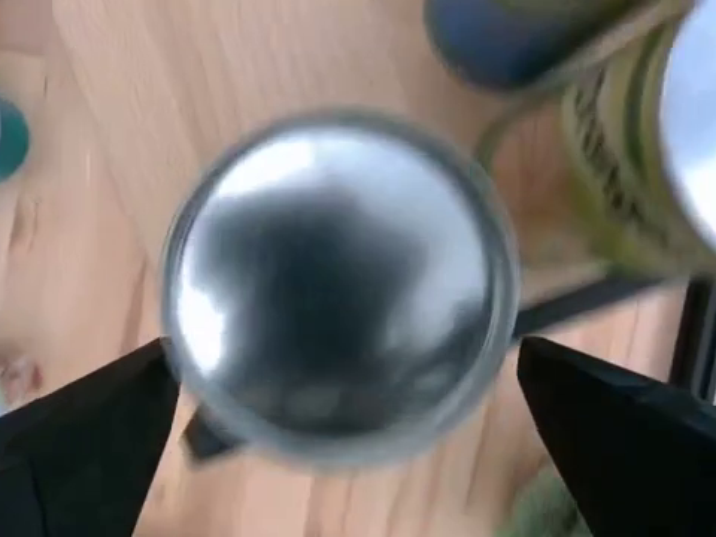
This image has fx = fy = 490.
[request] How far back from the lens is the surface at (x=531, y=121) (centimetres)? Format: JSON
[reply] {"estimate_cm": 15.6}
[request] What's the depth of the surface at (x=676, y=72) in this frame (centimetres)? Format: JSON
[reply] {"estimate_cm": 10.3}
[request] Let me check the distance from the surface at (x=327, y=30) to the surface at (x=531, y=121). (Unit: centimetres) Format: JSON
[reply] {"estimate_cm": 8.7}
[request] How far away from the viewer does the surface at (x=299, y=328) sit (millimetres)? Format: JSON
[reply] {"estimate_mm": 92}
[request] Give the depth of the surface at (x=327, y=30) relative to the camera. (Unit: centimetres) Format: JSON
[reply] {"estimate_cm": 18.8}
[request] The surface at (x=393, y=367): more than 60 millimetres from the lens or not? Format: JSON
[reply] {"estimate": true}
